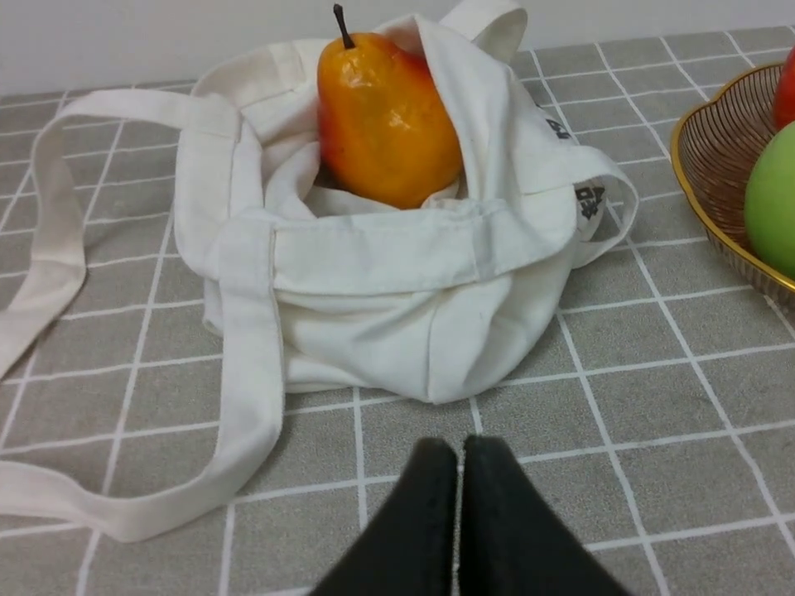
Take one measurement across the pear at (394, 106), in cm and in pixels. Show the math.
Actual size ≈ 6.2 cm
Edges: (319, 108), (444, 105)
Apparent size = √((444 − 319)² + (108 − 105)²) = 125 px
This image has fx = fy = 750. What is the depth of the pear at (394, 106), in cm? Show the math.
Distance = focal length × actual size ÷ apparent size = 750 × 6.2 ÷ 125 = 37.2 cm
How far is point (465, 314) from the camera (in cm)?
29.6
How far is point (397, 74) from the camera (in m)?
0.352
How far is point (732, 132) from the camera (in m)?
0.409
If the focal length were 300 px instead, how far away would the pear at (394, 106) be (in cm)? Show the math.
Distance = focal length × actual size ÷ apparent size = 300 × 6.2 ÷ 125 = 14.9 cm
